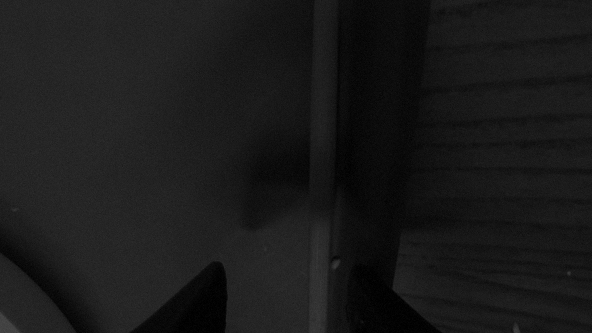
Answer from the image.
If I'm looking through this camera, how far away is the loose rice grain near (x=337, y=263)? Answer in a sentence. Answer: Relative to the camera, the loose rice grain near (x=337, y=263) sits at a depth of 0.106 meters.
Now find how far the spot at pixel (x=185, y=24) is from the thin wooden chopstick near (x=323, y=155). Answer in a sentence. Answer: Measured point to point, the thin wooden chopstick near (x=323, y=155) and the spot at pixel (x=185, y=24) are 0.053 meters apart.
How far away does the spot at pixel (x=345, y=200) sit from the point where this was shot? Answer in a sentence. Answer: In camera coordinates, the spot at pixel (x=345, y=200) has a depth of 0.098 meters.
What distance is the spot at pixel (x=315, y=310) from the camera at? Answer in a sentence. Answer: The camera is separated from the spot at pixel (x=315, y=310) by 0.110 meters.
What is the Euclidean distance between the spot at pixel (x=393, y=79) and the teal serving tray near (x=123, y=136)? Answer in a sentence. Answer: The spot at pixel (x=393, y=79) and the teal serving tray near (x=123, y=136) are 0.086 meters apart.
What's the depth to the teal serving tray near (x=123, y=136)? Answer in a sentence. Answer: The teal serving tray near (x=123, y=136) is at a depth of 0.103 meters.
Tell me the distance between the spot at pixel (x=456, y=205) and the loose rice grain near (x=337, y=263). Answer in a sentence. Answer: As the crow flies, the spot at pixel (x=456, y=205) to the loose rice grain near (x=337, y=263) is 0.041 meters.
